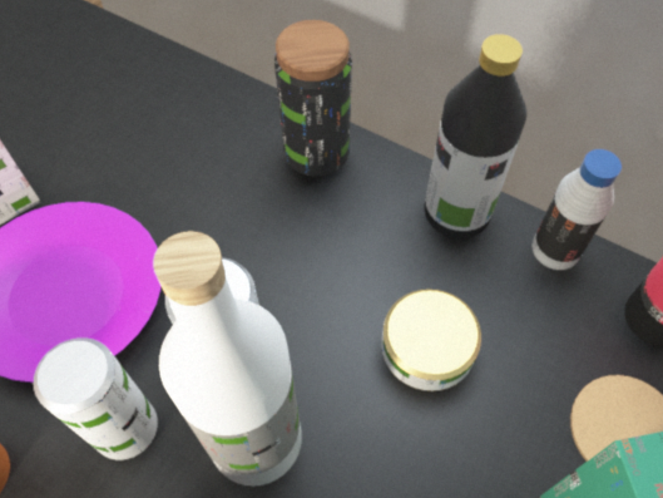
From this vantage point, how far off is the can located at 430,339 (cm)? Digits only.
57.1
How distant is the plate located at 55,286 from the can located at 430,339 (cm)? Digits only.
34.9
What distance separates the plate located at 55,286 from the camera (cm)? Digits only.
63.5
